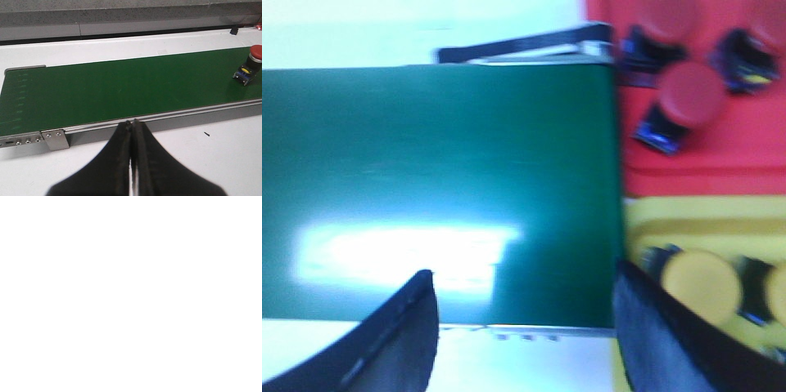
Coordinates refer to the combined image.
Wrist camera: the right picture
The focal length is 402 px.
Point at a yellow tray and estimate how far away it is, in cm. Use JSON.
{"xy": [655, 221], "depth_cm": 27.0}
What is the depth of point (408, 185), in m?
0.232
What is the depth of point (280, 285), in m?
0.226
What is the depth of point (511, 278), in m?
0.222
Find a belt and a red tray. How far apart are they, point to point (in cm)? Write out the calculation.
Belt: pixel (426, 163), depth ≈ 23.4 cm
Red tray: pixel (721, 163), depth ≈ 29.8 cm
Offset across the image ≈ 20.1 cm
Depth offset = 29.8 − 23.4 = 6.4 cm
Total distance = √(offset across the image² + depth offset²) = √(20.1² + 6.4²) = 21.1 cm
